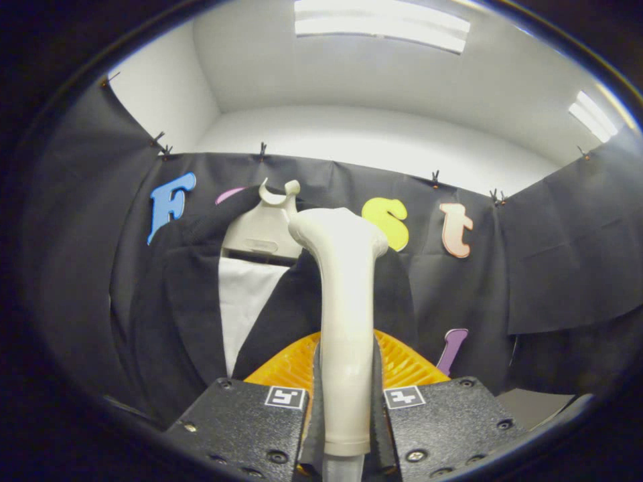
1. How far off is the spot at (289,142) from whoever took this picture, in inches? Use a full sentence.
In camera coordinates, the spot at (289,142) has a depth of 55.4in.
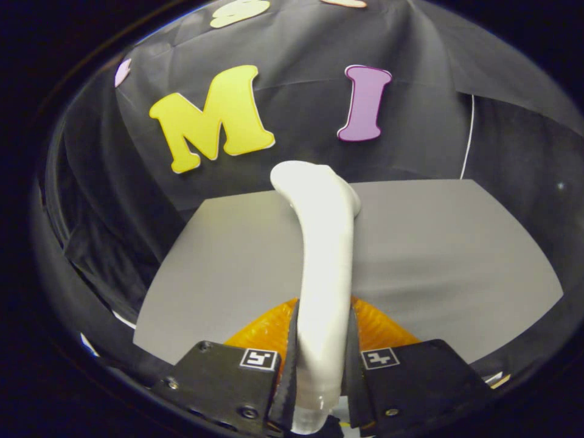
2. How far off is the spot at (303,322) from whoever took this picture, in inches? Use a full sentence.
In camera coordinates, the spot at (303,322) has a depth of 4.1in.
